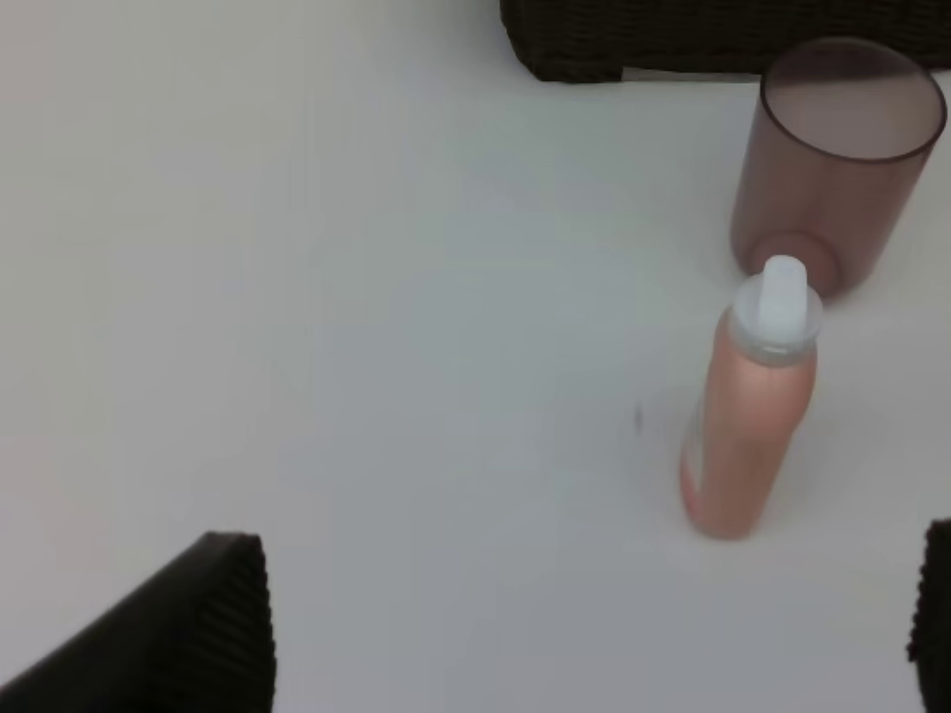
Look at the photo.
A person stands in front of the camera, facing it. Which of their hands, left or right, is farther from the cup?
right
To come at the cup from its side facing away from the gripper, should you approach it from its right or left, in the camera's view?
right
